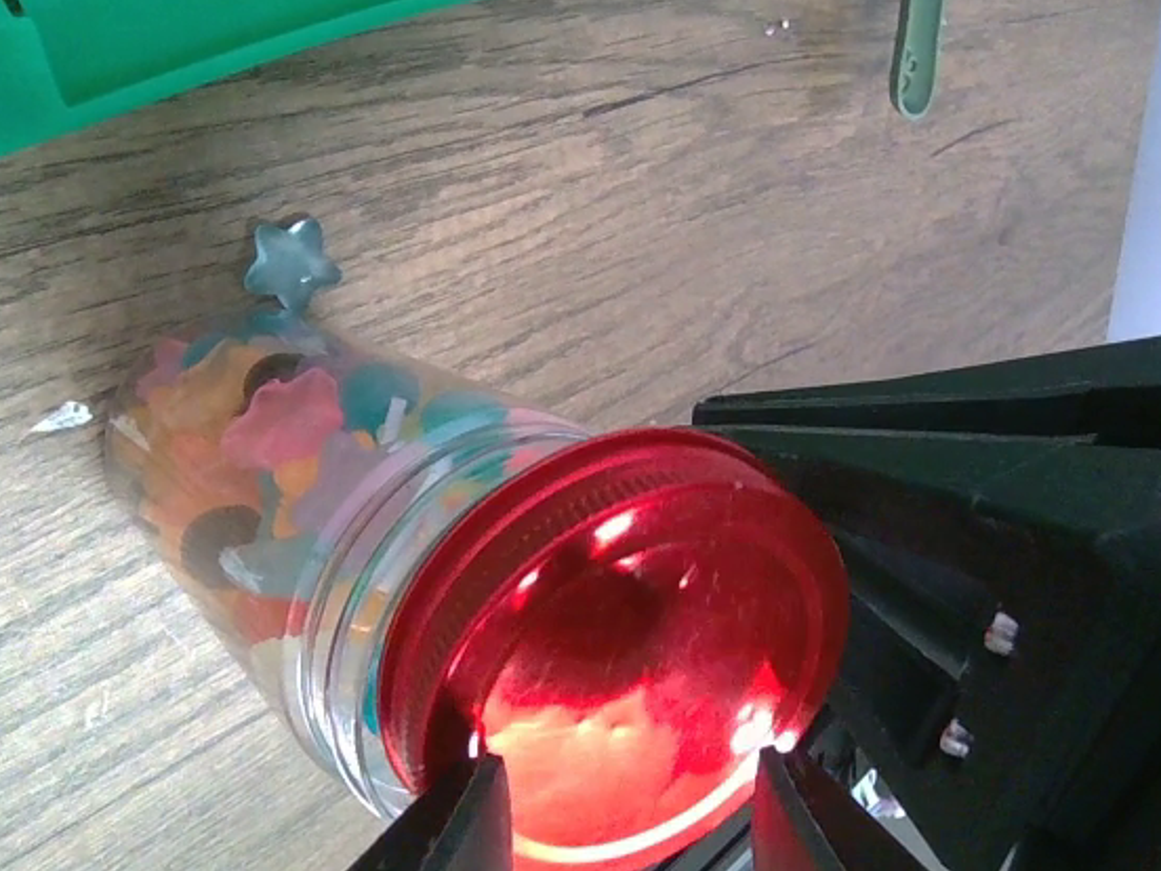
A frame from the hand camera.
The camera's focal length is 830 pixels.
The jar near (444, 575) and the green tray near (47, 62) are ten centimetres apart.
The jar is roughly six centimetres across.
